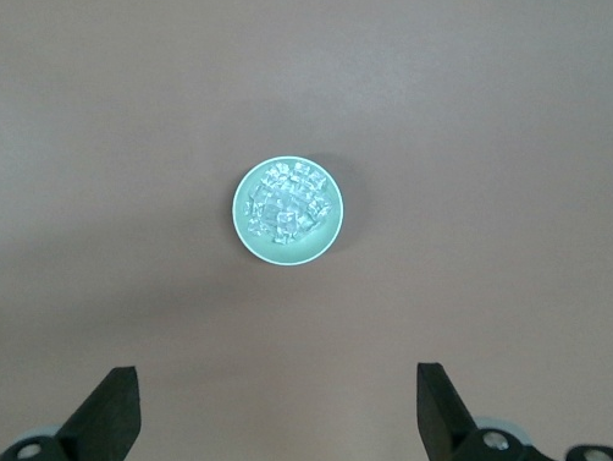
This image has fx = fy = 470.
- camera-to-ice distance: 60 cm
- the bowl z-depth: 59 cm
- true distance the bowl seen at column 246, row 229 to the ice seen at column 290, row 206: 6 cm
- the bowl span across: 14 cm
